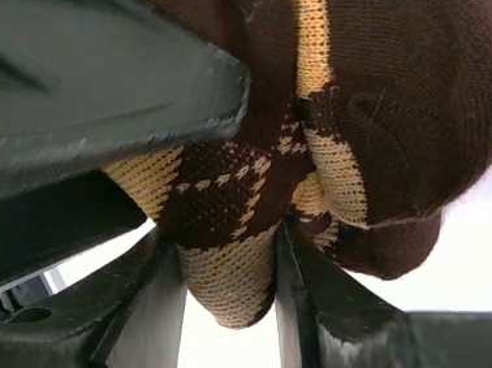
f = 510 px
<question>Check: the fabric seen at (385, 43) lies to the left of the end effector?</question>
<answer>no</answer>
